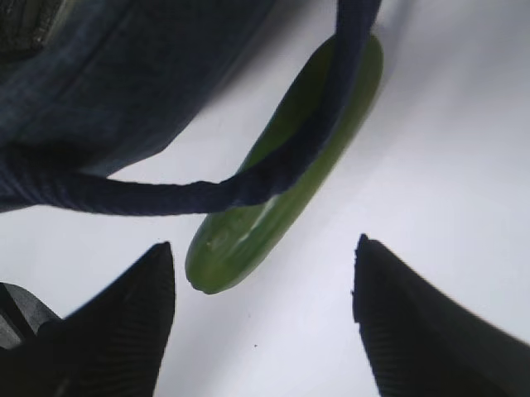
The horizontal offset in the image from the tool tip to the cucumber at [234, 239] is 13 mm left.
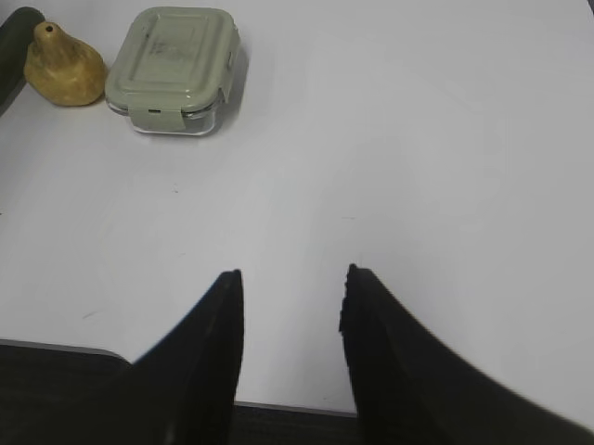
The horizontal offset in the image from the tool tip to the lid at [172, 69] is 102 mm left.
